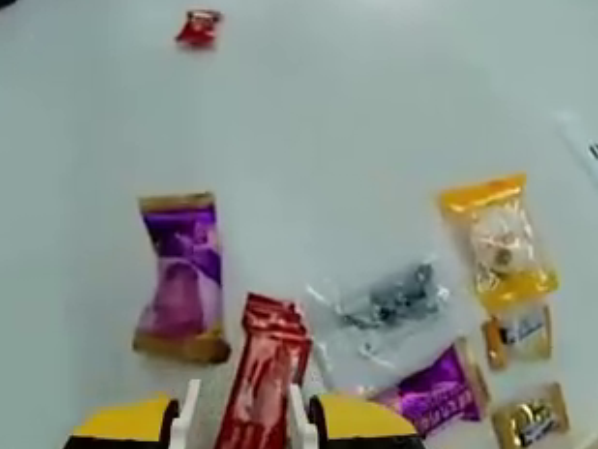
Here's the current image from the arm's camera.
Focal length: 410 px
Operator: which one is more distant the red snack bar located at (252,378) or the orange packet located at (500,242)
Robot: The orange packet
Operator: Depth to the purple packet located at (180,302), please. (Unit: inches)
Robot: About 6.6 in
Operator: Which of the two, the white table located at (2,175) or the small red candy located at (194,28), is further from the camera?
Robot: The small red candy
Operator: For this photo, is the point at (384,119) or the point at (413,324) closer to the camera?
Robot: The point at (413,324)
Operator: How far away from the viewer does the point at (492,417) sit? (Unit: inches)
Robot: About 6.4 in
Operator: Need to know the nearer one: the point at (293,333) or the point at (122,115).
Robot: The point at (293,333)
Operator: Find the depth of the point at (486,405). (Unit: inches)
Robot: About 6.4 in
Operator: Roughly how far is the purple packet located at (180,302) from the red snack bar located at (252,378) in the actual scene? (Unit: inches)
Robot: About 1.7 in
